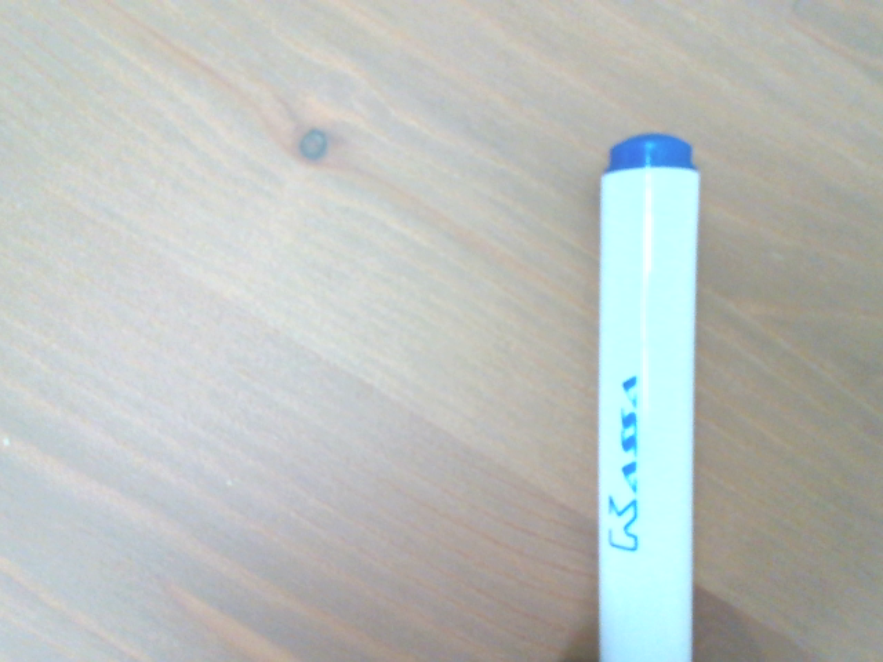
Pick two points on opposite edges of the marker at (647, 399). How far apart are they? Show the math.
True span: about 1.5 cm
Edge pixels: (599, 399), (693, 400)
Span in the image = sqrt((693 - 599)^2 + (400 - 399)^2) = 94 px
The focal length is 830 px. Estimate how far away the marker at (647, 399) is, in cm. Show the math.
Distance from the camera = focal length * true span / span in the image = 830 * 1.5 / 94 = 13.2 cm
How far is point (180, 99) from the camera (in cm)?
14.7
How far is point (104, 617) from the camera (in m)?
0.149
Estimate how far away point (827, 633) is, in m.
0.153
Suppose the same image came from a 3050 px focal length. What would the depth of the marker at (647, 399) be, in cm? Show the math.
Distance from the camera = focal length * true span / span in the image = 3050 * 1.5 / 94 = 48.7 cm
